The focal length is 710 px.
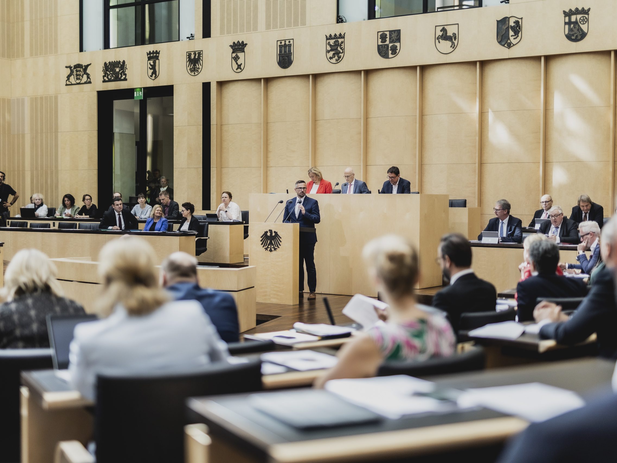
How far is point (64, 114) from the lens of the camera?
53.4 ft

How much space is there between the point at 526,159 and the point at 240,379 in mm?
10676

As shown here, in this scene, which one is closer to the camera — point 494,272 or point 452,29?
point 494,272

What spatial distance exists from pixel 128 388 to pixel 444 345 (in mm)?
982

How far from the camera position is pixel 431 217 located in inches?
361

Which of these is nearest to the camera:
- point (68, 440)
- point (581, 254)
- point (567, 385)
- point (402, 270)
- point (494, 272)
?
point (567, 385)

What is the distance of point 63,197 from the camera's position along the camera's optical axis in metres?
16.2

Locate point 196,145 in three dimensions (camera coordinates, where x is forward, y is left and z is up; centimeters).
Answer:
(1476, 234, 180)

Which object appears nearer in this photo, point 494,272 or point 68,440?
point 68,440

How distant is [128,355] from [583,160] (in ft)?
34.5

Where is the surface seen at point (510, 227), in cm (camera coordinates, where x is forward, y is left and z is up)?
(909, -257, 6)

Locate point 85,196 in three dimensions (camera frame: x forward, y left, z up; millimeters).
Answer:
(14883, 4692, 737)

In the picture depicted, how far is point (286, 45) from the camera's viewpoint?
44.8ft

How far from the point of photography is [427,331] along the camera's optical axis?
2.24 metres

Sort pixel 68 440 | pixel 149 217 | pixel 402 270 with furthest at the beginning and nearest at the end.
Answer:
pixel 149 217 > pixel 68 440 > pixel 402 270

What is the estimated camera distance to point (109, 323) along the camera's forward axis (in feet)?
7.40

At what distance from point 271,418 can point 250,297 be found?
239 inches

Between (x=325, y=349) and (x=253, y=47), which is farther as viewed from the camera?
(x=253, y=47)

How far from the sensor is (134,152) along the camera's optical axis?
16.1 meters

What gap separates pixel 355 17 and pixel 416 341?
1171cm

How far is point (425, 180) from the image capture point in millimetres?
12713

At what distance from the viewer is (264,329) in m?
7.08

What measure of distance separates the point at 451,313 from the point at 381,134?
959 centimetres
